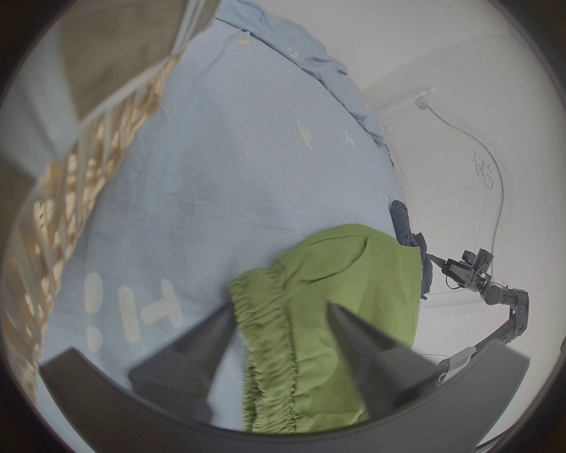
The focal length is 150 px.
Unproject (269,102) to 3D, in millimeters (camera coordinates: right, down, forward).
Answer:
(-16, -146, 149)

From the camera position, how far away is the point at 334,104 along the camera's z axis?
13.41 inches

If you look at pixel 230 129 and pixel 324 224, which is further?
pixel 324 224

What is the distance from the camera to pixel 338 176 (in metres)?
0.207

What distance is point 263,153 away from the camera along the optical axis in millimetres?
122

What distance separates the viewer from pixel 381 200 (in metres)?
0.356

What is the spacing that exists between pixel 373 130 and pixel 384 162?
160mm

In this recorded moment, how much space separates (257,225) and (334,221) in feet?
0.328

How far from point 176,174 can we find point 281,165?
8.7cm

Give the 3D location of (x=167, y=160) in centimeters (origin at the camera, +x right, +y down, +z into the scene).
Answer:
(-6.7, -3.9, 7.1)

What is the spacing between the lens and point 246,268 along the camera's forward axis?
0.292ft

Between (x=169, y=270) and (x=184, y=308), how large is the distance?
0.020m

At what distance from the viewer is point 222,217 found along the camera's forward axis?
87 millimetres

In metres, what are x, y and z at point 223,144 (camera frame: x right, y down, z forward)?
(-0.043, -0.059, 0.098)

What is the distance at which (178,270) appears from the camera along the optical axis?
0.065 metres

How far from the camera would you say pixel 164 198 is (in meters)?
0.067

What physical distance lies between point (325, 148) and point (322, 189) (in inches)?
3.37

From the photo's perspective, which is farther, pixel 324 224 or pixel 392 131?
pixel 392 131

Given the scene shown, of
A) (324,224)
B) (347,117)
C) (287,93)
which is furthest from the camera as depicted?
(347,117)

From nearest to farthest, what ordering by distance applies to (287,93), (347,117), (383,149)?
(287,93), (347,117), (383,149)

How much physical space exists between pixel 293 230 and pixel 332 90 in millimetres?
518

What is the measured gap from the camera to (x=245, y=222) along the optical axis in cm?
9.7

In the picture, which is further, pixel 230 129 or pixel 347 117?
pixel 347 117
